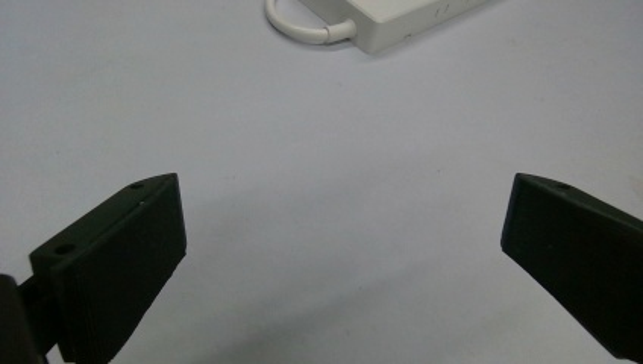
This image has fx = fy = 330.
Does the surface at column 610, row 155 lie beyond 4 inches of the camera? Yes.
Quick one: depth of the surface at column 563, row 196 (inches)? 2.8 inches.
What's the length of the vector from the surface at column 434, row 340 to the surface at column 384, row 123 (inches)? 4.5 inches.
Estimate, in the real 3D scene, the distance from the surface at column 234, row 116 to the surface at column 169, row 202. Give it in inches. 4.0 inches.
Can you measure the surface at column 563, row 196 to the surface at column 595, row 293 (inches)? 0.8 inches.
What distance is the surface at column 384, row 123 from the camera at (inches)? 7.5 inches.
